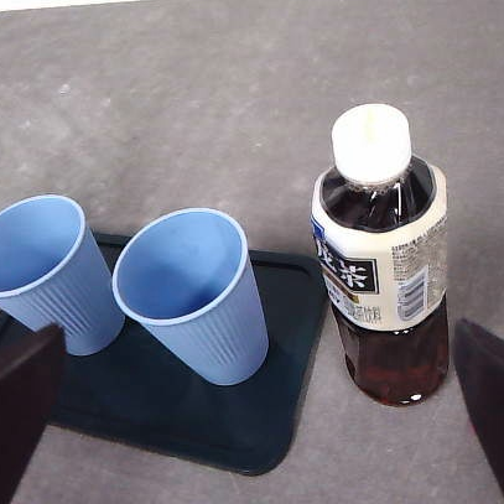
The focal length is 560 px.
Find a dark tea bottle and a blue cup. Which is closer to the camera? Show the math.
Dark tea bottle: at (379, 203), depth: about 23.1 cm
Blue cup: at (35, 261), depth: about 41.4 cm
Comparison: 23.1 < 41.4
Closer to the camera: dark tea bottle
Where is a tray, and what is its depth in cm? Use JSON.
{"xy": [129, 393], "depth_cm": 39.7}
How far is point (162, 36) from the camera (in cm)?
71.4
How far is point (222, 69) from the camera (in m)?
0.639
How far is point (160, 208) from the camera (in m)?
0.516
